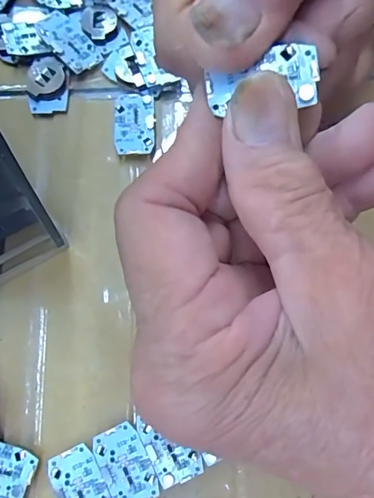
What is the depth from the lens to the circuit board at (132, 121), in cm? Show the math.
Edges: (134, 93), (134, 155)
Physical size across the line of sight ≈ 2.8 cm
Size in pixels = 155 - 93 = 62 px
Focal length ≈ 420 px
Distance from the camera = focal length * physical size / size in pixels = 420 * 2.8 / 62 = 19.0 cm
